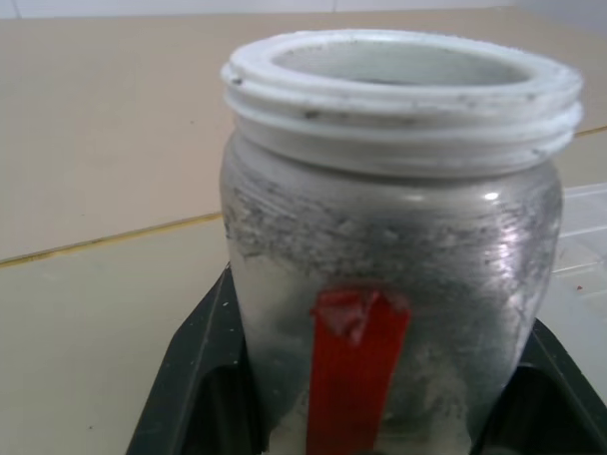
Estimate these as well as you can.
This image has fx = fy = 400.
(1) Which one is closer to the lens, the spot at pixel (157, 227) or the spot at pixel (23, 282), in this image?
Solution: The spot at pixel (23, 282).
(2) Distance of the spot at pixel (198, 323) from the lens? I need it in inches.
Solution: 2.6 inches.
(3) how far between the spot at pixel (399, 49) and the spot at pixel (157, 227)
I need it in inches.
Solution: 5.1 inches.
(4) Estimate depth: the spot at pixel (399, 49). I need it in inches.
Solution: 2.7 inches.
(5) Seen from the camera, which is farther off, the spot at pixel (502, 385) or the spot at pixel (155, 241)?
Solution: The spot at pixel (155, 241).
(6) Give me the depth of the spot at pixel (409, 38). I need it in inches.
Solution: 2.7 inches.
